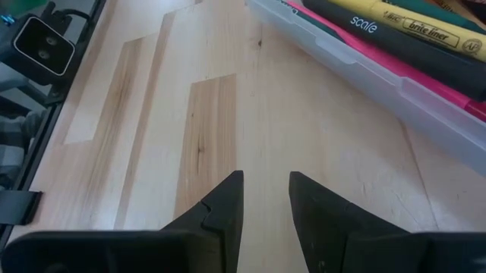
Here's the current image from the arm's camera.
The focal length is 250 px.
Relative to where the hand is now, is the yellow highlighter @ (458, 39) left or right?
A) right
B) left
A) right
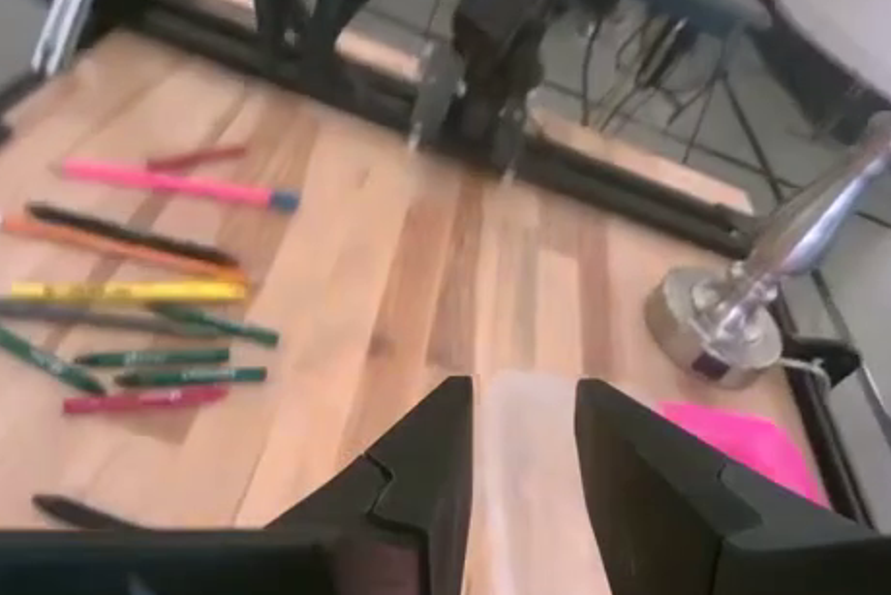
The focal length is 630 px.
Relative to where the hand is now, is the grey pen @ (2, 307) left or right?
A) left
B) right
A) left
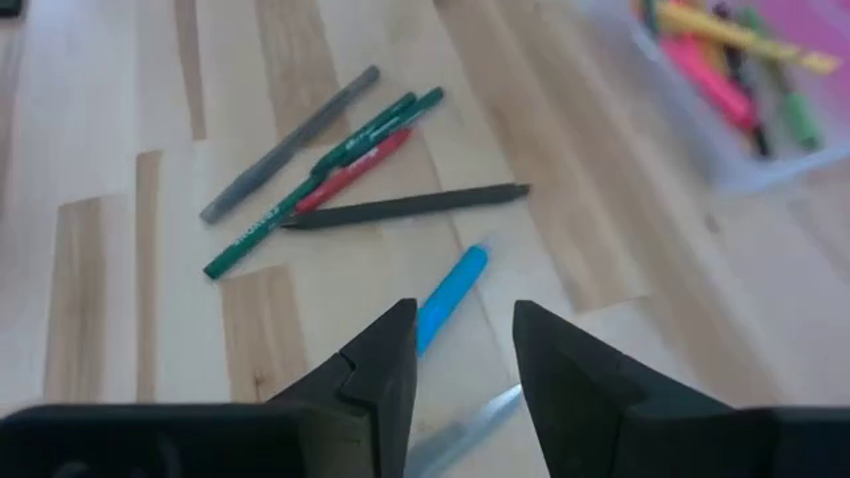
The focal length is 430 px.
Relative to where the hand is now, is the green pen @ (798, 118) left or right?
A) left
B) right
B) right
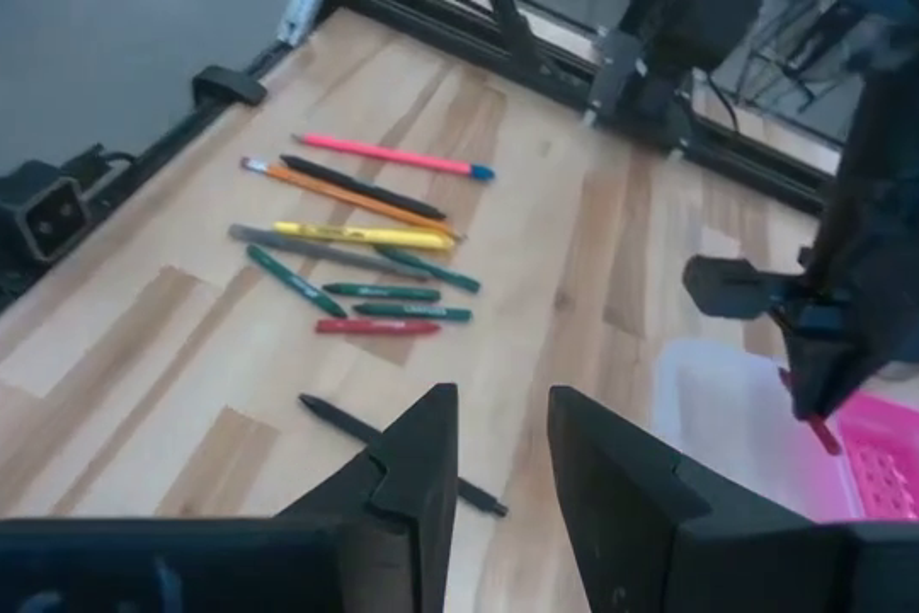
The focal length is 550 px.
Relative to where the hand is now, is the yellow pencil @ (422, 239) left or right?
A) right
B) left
B) left
